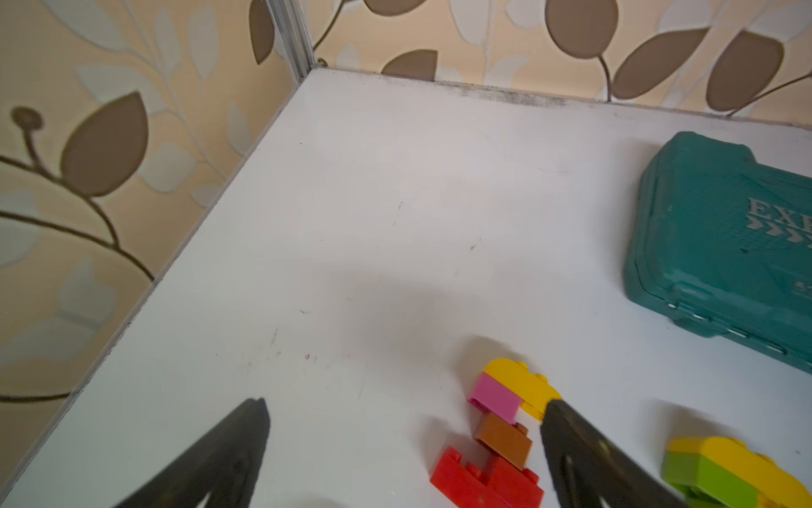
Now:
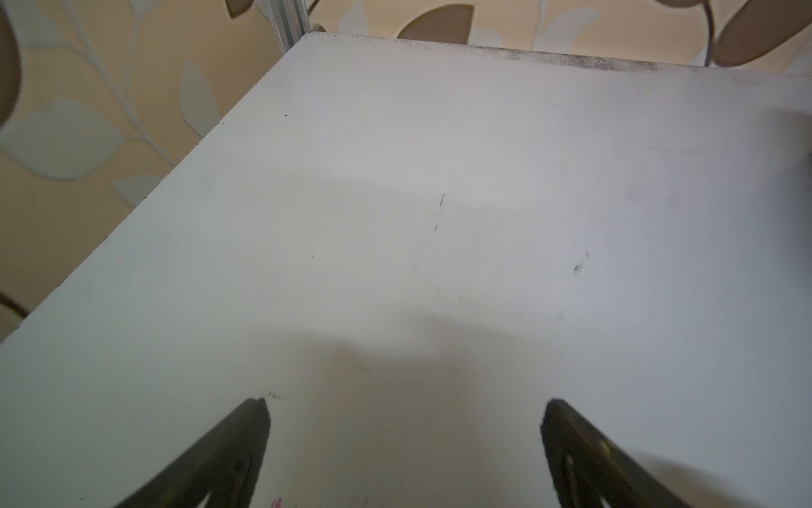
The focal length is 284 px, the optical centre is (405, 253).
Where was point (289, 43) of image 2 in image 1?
[300, 76]
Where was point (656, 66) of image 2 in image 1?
[566, 102]
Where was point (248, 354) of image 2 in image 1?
[287, 293]
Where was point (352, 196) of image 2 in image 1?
[344, 202]
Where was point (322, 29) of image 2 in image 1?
[325, 63]
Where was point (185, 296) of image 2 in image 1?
[249, 263]
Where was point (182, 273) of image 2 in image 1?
[245, 250]
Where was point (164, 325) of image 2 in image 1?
[240, 278]
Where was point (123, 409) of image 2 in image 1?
[226, 318]
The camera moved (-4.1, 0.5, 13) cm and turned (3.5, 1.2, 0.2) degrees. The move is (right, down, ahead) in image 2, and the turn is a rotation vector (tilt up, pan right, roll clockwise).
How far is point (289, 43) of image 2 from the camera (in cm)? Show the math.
Match in image 1: (300, 76)
Lens distortion: small, but non-square pixels can throw off triangulation
Depth: about 38.8 cm
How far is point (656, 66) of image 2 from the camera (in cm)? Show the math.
Match in image 1: (566, 102)
Lens distortion: small, but non-square pixels can throw off triangulation
Depth: about 30.0 cm
